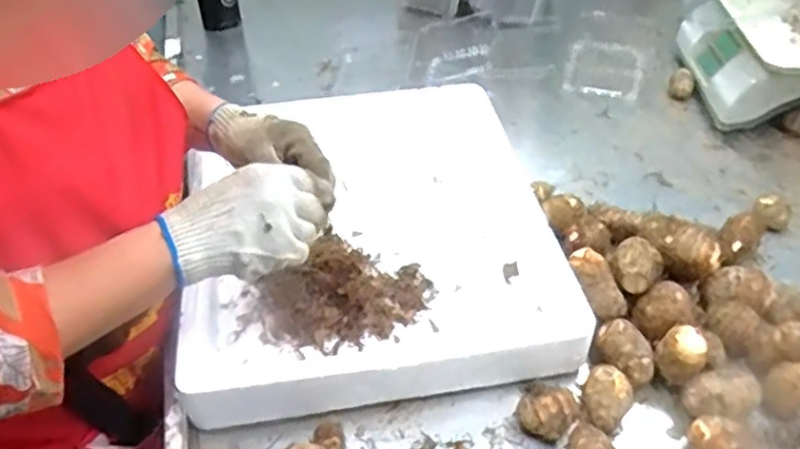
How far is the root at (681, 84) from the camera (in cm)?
100.8
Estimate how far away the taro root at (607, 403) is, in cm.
63.2
